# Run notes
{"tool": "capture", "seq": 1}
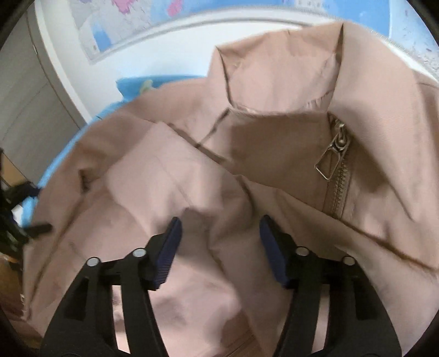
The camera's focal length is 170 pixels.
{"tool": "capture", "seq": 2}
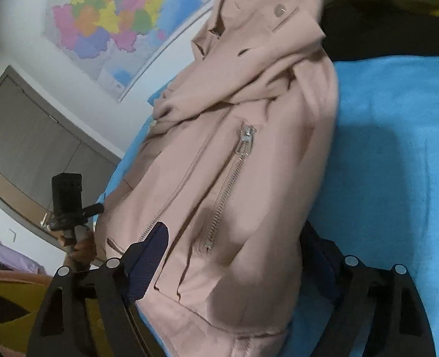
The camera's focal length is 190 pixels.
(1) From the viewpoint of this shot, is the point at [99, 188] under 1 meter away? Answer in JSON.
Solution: {"answer": false}
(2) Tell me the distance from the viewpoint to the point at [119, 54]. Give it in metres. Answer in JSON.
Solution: {"answer_m": 0.495}
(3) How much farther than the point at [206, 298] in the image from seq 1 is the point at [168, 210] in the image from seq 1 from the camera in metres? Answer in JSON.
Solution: {"answer_m": 0.035}
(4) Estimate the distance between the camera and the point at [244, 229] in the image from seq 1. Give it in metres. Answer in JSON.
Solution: {"answer_m": 0.112}
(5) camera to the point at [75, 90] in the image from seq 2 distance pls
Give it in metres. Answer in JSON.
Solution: {"answer_m": 0.786}
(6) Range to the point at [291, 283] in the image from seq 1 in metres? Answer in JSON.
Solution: {"answer_m": 0.057}
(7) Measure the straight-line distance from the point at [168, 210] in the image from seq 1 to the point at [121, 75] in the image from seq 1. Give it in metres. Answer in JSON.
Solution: {"answer_m": 0.469}
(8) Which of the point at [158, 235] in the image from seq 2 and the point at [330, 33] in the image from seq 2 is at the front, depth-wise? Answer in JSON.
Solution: {"answer": "point at [158, 235] in the image from seq 2"}
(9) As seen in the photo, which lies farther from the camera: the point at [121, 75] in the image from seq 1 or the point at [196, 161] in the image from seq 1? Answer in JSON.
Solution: {"answer": "point at [121, 75] in the image from seq 1"}
